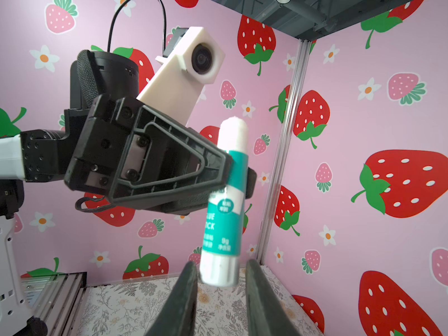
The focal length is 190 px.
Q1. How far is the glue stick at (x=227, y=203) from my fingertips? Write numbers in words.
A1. Three centimetres

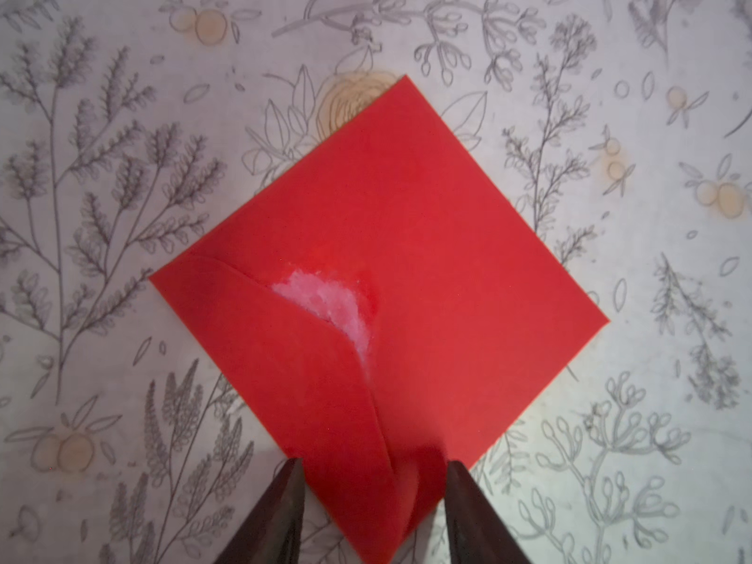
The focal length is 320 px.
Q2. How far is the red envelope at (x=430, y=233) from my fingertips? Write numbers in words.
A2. Seven centimetres

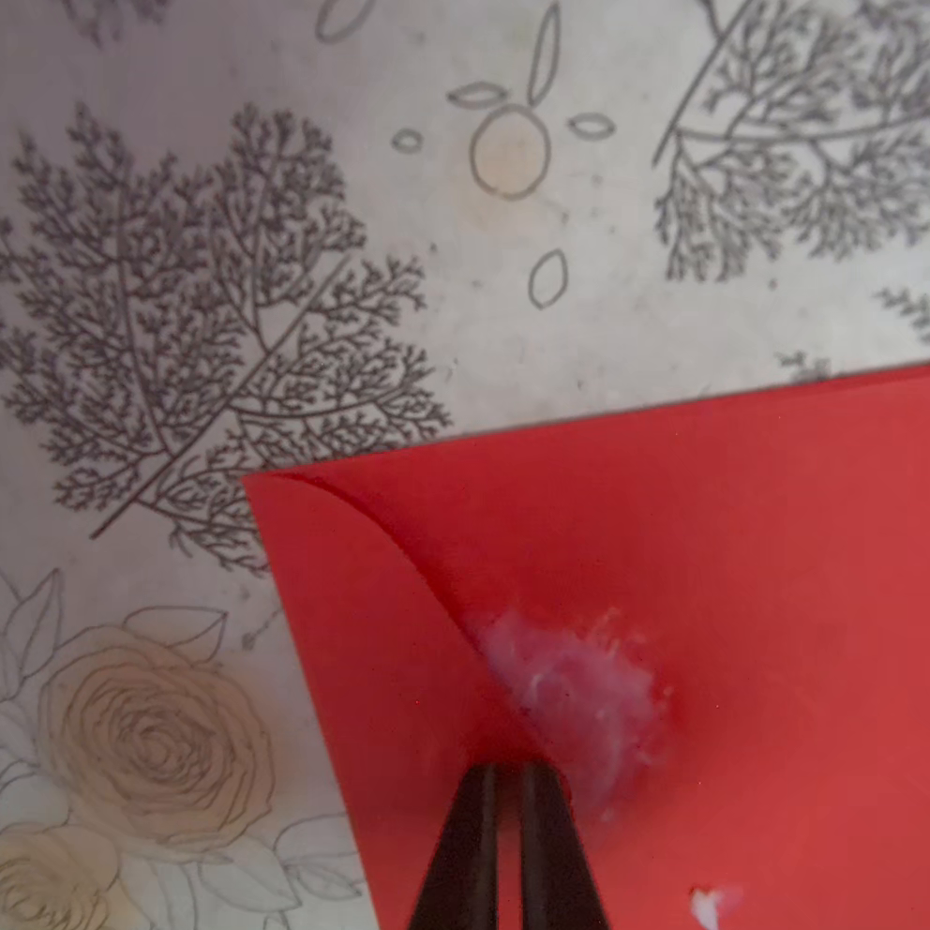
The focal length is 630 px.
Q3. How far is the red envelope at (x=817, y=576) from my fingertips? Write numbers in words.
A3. Five centimetres

